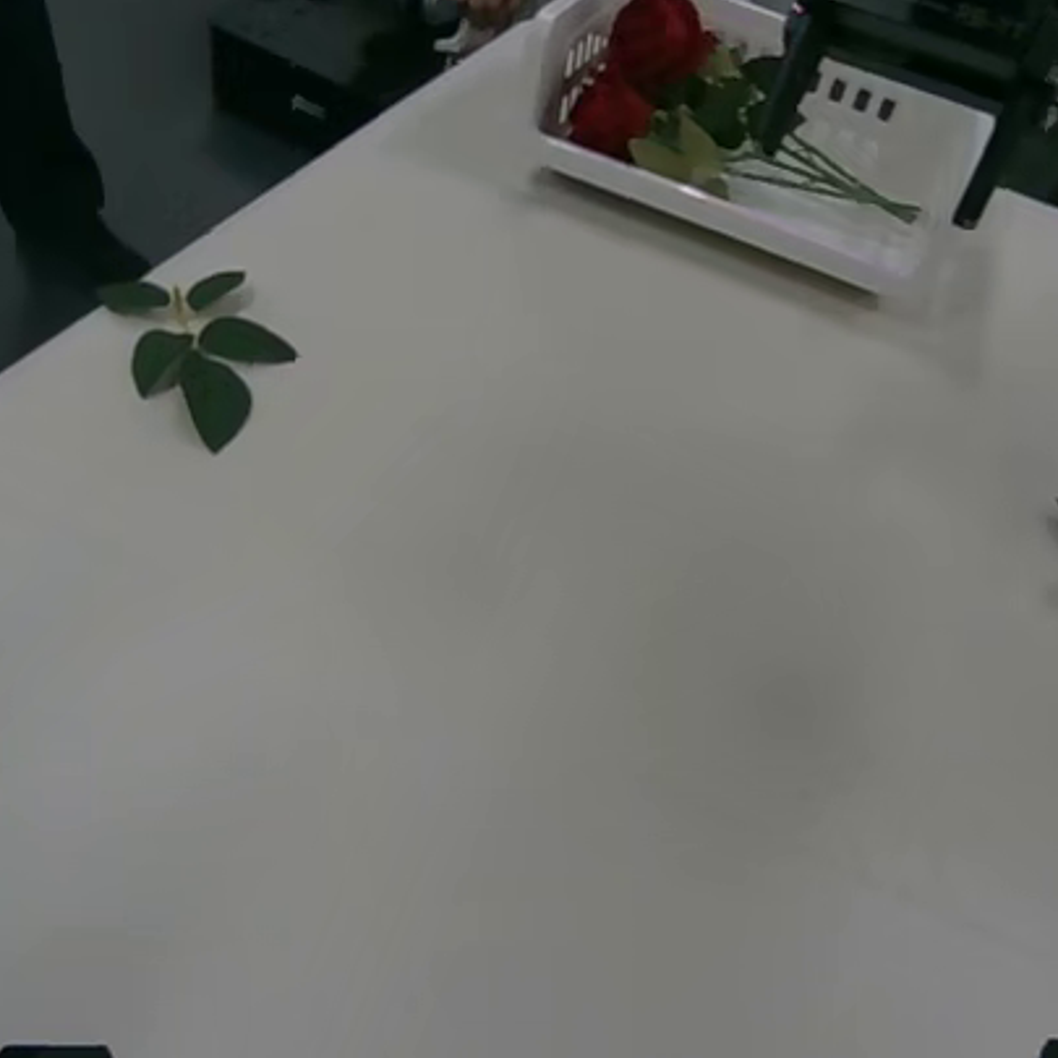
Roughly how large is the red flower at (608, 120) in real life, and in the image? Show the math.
Actual size ≈ 5.9 cm
Edge pixels: (589, 148), (631, 88)
Apparent size = sqrt((631 - 589)^2 + (148 - 88)^2) = 73 px
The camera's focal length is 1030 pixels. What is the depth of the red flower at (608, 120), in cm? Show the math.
Distance = focal length * actual size / apparent size = 1030 * 5.9 / 73 = 83.2 cm
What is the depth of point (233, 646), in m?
0.470
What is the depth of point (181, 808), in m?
0.412
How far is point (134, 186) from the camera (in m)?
2.085
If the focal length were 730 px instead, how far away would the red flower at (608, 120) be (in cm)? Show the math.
Distance = focal length * actual size / apparent size = 730 * 5.9 / 73 = 59.0 cm
